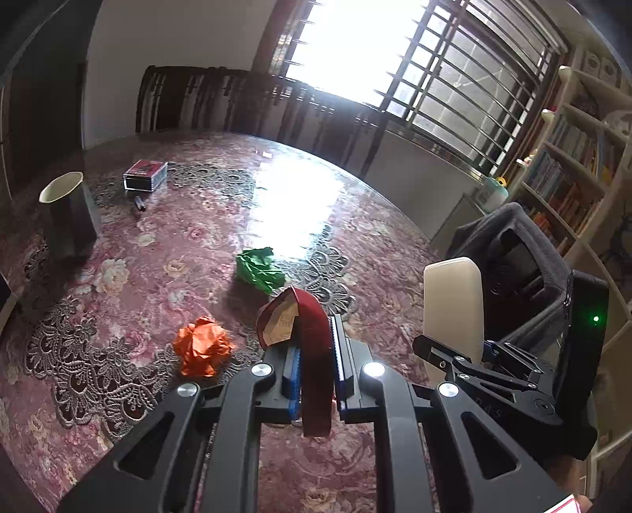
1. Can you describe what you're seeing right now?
My gripper is holding a looped red strip over a floral-patterned table with crumpled orange and green items, a small box and a cup on it, near a barred window and bookshelves.
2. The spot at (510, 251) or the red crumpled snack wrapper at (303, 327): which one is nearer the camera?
red crumpled snack wrapper at (303, 327)
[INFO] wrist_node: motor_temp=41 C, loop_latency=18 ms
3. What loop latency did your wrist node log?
The logged loop latency was 18 ms.
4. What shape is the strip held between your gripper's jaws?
It is bent into a curved loop.
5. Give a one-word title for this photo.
Tabletop
